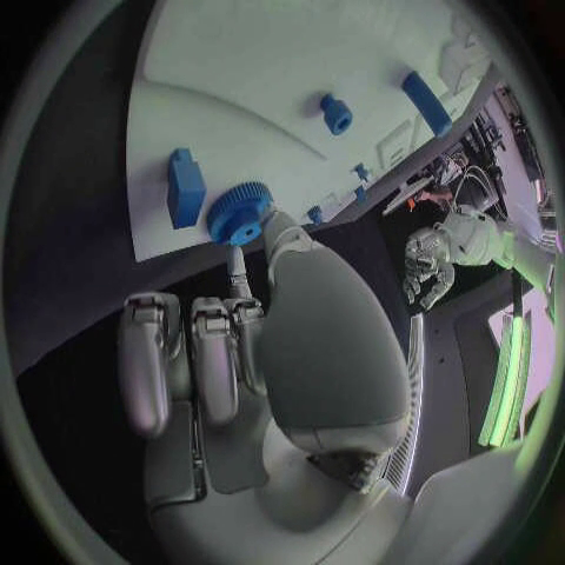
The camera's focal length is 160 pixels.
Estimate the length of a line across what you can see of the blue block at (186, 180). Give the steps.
Physical span ≈ 3.1 cm
Edges: (186, 148), (186, 226)
Span in the image = 226 - 148 = 78 px
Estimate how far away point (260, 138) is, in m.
0.07
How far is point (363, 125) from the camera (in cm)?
9.3
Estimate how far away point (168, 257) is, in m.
0.14
